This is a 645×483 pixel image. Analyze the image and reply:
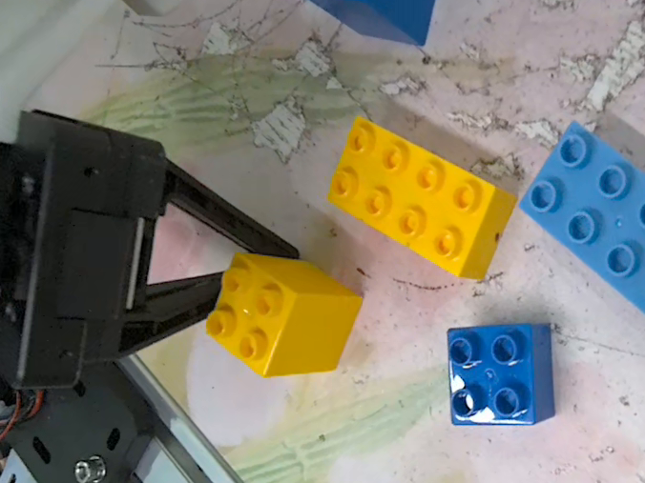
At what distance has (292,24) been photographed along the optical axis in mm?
302

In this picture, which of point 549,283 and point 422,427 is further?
point 422,427

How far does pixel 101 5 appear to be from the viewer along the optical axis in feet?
0.727

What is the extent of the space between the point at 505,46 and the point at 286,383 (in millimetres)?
155

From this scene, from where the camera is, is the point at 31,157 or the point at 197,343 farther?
the point at 197,343

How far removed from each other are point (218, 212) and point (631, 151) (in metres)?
0.147

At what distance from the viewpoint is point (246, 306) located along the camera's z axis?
253mm

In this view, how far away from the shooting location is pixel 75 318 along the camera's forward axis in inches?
8.54

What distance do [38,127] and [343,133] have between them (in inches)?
4.25

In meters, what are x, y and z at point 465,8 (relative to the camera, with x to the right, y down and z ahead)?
(0.055, -0.081, 0.249)

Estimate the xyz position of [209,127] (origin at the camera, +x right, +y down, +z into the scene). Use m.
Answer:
(-0.044, -0.045, 0.328)

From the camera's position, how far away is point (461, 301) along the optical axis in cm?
23.7

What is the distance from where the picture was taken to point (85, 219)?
0.211m

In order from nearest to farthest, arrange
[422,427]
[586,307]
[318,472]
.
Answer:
[586,307], [422,427], [318,472]

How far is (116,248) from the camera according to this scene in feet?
0.716

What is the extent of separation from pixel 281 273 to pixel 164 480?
0.131 meters

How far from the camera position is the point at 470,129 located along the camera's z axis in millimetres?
242

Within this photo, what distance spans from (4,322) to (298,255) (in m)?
0.102

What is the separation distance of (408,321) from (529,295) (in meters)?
0.051

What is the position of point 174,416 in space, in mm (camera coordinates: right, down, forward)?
(-64, 77, 327)

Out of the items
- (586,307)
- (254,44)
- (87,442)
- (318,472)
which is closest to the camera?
(586,307)

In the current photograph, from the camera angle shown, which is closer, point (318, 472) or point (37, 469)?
point (318, 472)

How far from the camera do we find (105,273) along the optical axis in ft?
0.714
